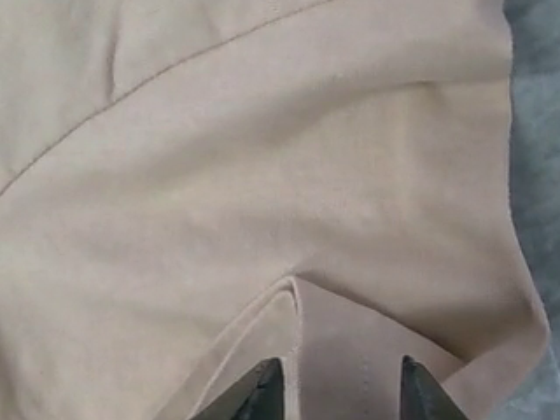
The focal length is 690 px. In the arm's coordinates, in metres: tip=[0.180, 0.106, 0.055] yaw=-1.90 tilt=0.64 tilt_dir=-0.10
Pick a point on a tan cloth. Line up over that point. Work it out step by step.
Tan cloth: at (137, 135)
Spot straight below the gripper: (349, 361)
Gap right in the image ≈ -0.066 m
Gap up in the image ≈ 0.050 m
Image right, in the arm's axes = (cos(yaw), sin(yaw)) = (cos(-1.90), sin(-1.90)) = (-0.323, -0.946)
Image up, in the arm's axes = (-sin(yaw), cos(yaw)) = (0.946, -0.323)
Move = gap right * image right + gap up * image up = -0.066 * (-0.323, -0.946) + 0.050 * (0.946, -0.323) = (0.069, 0.046) m
Target = tip + move = (0.180, 0.106) + (0.069, 0.046) = (0.249, 0.152) m
Distance to move = sqrt(0.069^2 + 0.046^2) = 0.083 m
Lined up to begin with (within 0.02 m)? 0.083 >= 0.02, so no
